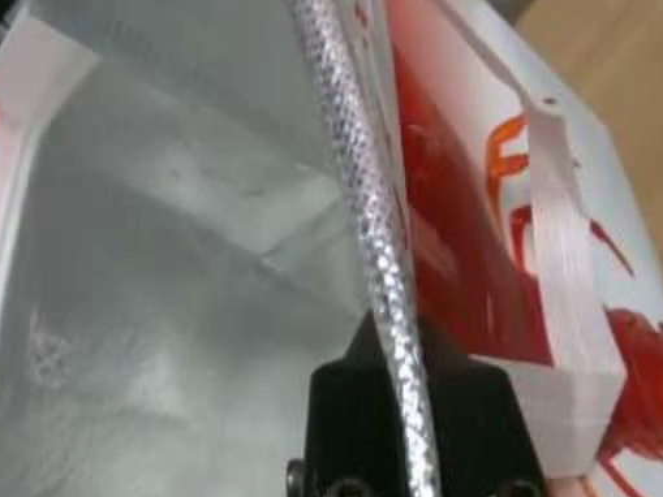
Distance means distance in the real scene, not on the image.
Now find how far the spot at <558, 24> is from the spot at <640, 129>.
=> approximately 18.0 cm
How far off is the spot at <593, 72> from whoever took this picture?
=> approximately 55.0 cm
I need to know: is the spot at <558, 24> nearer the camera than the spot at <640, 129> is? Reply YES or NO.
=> NO
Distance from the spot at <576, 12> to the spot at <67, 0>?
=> approximately 52.3 cm
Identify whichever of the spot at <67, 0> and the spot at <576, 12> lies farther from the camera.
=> the spot at <576, 12>
